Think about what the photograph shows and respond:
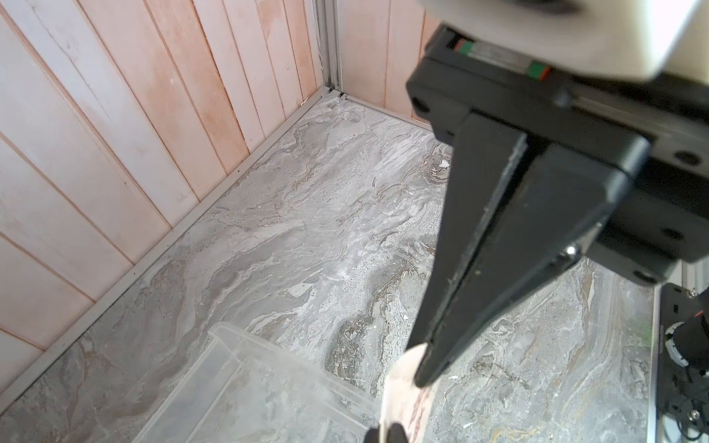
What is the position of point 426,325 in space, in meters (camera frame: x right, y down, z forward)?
(0.021, 0.029, 0.096)

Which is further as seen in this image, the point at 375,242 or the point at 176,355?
the point at 375,242

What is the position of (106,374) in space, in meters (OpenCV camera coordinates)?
(-0.309, 0.181, 0.447)

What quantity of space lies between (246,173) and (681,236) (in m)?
0.627

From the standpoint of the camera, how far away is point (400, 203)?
593 millimetres

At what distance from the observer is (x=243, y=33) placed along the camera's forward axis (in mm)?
593

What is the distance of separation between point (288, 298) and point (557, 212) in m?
0.452

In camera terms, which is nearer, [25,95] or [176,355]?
[25,95]

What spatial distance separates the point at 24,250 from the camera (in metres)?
0.433

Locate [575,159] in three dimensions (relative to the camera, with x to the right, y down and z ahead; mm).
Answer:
(55, -14, 81)

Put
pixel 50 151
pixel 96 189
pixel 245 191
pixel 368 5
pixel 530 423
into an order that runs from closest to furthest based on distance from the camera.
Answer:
pixel 530 423 < pixel 50 151 < pixel 96 189 < pixel 245 191 < pixel 368 5

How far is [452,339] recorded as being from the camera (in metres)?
0.091

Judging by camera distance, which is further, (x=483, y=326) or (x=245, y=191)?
(x=245, y=191)

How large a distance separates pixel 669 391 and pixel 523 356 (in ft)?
0.612

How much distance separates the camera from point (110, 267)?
52.7 centimetres

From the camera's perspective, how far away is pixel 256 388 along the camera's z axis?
0.426 m

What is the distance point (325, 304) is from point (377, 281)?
0.273 ft

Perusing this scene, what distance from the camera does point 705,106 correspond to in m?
0.073

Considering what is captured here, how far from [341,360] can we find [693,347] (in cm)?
45.3

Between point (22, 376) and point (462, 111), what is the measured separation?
626 mm

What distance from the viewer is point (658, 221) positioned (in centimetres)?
9.2

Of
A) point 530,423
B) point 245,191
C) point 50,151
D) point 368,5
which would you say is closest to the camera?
point 530,423

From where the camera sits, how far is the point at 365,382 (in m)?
0.422
